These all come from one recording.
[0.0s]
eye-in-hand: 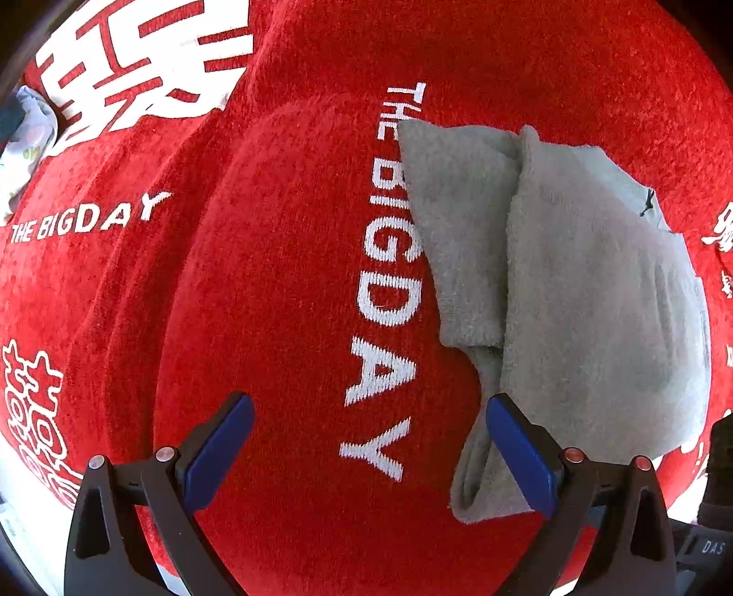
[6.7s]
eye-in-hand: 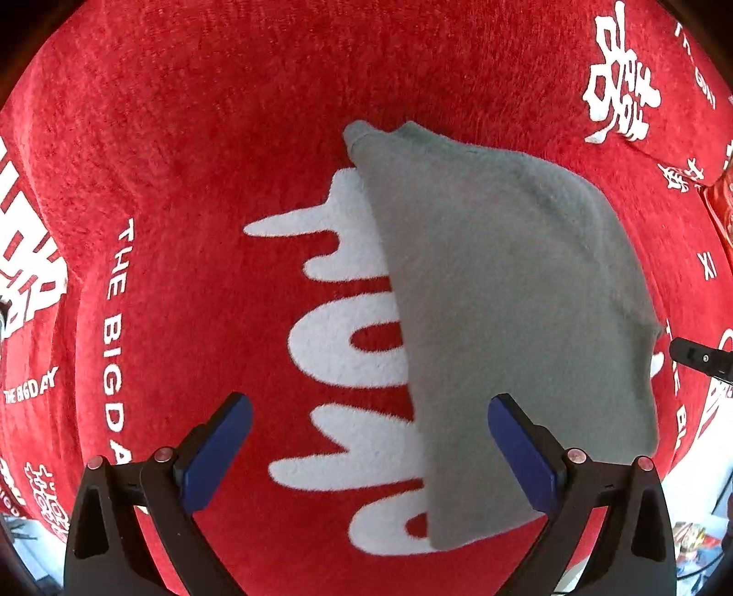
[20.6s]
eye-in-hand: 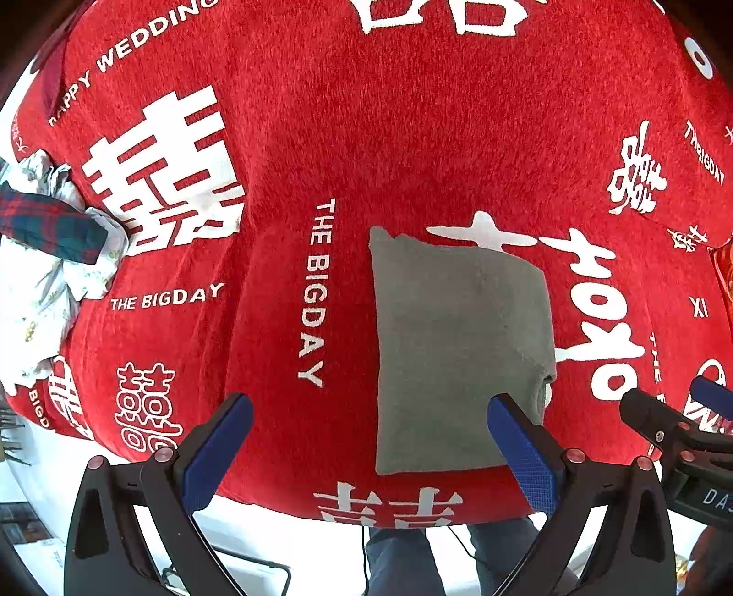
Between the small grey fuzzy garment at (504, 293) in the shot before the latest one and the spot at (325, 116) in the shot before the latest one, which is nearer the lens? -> the small grey fuzzy garment at (504, 293) in the shot before the latest one
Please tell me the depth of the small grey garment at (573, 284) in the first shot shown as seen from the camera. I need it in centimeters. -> around 13.2 centimetres
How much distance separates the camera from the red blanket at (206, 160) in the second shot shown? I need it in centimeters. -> around 18.5 centimetres
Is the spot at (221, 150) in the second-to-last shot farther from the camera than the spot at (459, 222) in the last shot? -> no
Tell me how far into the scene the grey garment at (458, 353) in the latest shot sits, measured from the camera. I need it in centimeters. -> around 30.0 centimetres
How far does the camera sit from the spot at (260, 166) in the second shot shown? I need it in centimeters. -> around 20.6 centimetres
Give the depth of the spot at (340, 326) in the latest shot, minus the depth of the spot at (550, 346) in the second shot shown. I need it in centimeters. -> 23.2 centimetres
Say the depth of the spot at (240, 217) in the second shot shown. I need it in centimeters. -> around 21.7 centimetres
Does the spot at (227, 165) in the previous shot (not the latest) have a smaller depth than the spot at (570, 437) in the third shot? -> yes
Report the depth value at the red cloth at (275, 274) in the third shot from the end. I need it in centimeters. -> around 15.3 centimetres
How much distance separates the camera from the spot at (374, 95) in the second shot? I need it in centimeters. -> around 17.0 centimetres
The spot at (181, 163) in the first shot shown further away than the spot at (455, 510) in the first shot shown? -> yes
